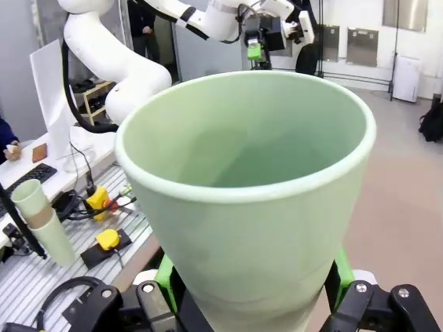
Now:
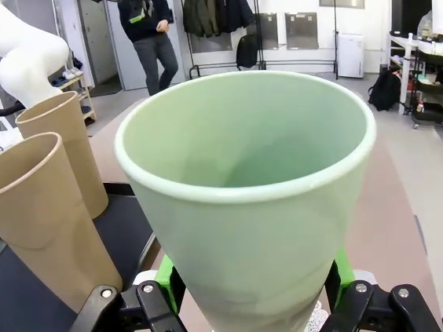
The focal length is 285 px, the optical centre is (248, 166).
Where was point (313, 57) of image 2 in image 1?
[370, 75]
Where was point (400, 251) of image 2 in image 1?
[440, 318]
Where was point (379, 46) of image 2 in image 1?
[435, 73]
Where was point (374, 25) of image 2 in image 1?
[432, 51]
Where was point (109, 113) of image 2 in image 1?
hidden
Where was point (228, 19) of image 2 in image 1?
hidden
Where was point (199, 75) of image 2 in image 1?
hidden
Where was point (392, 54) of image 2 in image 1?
out of view
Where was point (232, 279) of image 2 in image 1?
on the gripper
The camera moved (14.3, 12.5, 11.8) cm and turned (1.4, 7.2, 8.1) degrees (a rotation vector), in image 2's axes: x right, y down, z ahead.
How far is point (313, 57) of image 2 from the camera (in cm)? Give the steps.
In image 1: (370, 75)
Lens distortion: too large to triangulate
Depth by eye ~ 368.1 cm
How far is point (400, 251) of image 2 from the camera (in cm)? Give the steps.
In image 1: (440, 318)
Lens distortion: too large to triangulate
Depth by eye ~ 25.4 cm
